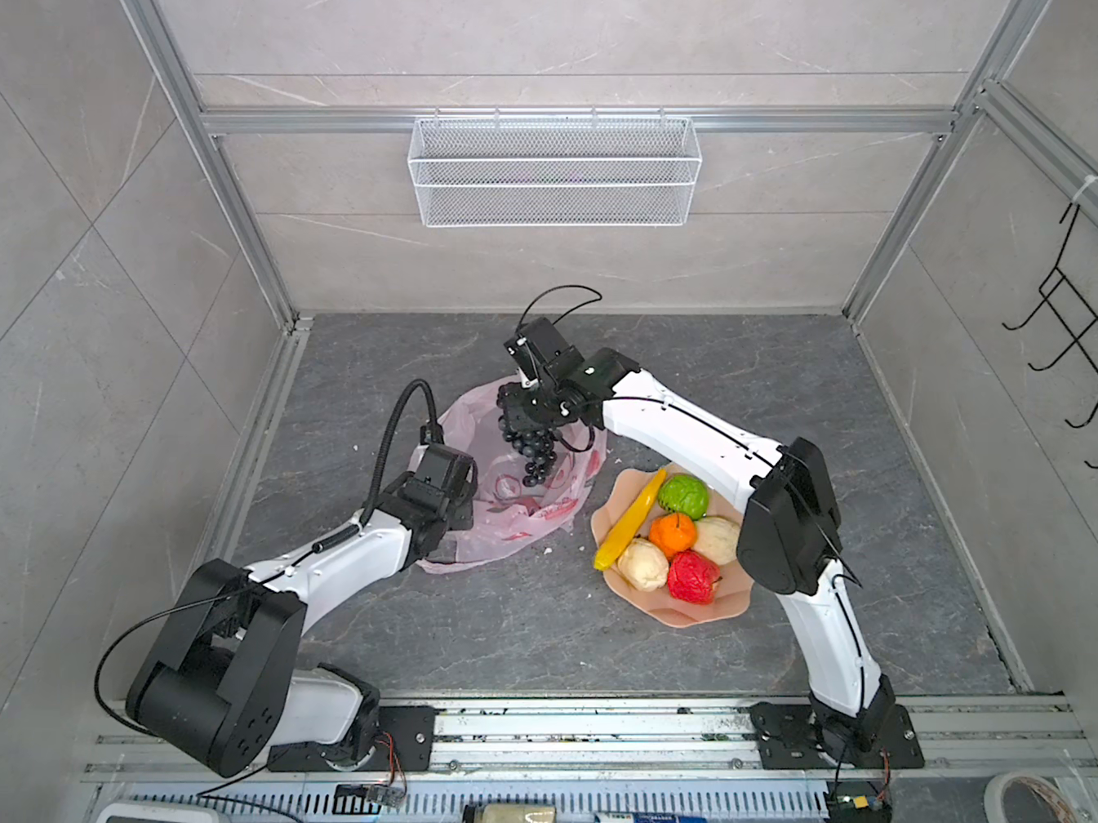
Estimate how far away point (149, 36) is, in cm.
82.3
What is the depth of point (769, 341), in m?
1.192
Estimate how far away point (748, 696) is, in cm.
79.6
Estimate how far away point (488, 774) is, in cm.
72.8
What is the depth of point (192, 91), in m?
0.899
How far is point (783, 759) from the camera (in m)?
0.732
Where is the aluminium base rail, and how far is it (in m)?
(1024, 759), 0.750 m
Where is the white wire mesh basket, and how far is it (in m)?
(497, 156), 0.938 m
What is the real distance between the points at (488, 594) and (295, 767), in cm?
30.6
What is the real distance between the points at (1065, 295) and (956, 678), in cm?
52.6
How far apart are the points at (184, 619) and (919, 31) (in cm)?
112.6
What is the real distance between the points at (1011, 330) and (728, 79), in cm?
54.3
